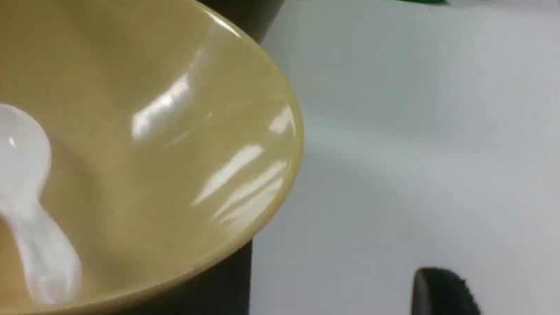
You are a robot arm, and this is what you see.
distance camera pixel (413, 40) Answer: 489 mm.
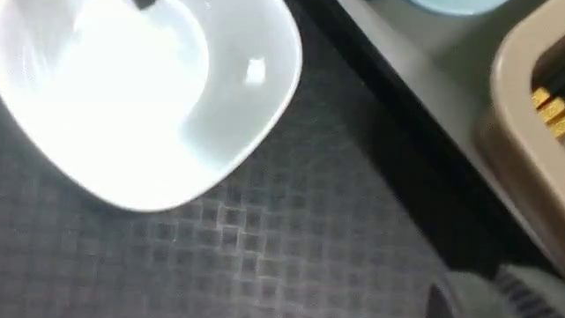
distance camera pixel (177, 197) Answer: 333 mm.
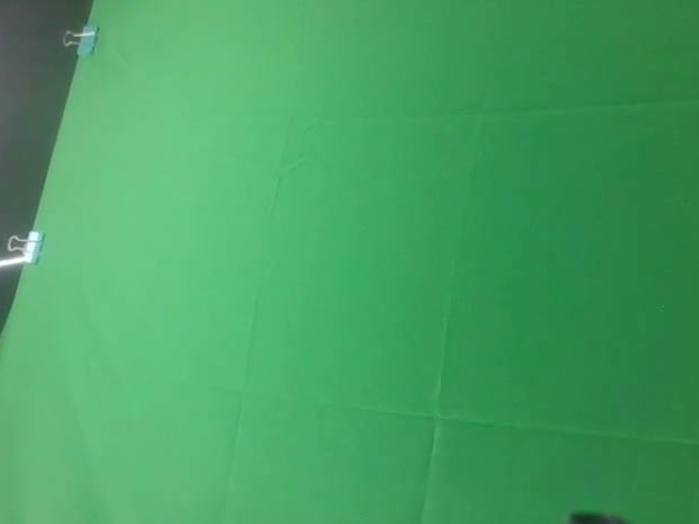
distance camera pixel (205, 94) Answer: 959 mm.
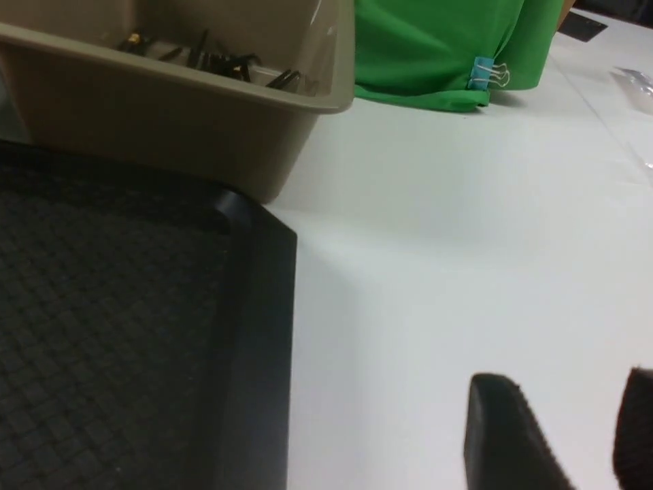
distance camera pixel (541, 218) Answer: 428 mm.
